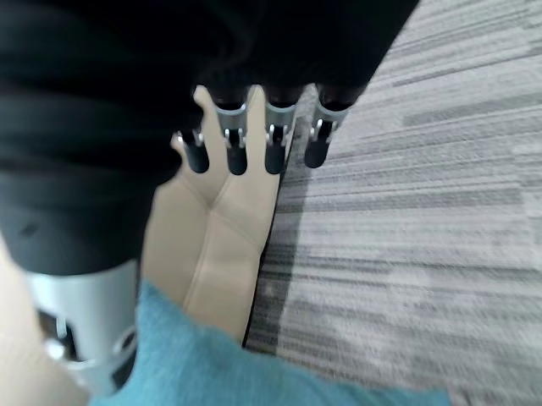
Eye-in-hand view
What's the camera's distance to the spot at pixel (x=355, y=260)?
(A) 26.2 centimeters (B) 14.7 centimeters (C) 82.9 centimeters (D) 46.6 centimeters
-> (D)
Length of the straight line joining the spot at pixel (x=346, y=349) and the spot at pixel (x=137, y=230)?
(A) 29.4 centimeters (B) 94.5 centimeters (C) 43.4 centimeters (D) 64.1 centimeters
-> (C)
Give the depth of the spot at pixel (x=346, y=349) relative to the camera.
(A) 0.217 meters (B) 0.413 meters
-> (B)
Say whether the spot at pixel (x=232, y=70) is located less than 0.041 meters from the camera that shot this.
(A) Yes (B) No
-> (B)
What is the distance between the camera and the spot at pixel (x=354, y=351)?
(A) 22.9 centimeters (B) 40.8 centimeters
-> (B)
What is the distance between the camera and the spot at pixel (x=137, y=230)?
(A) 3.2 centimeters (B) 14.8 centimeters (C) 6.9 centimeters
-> (C)
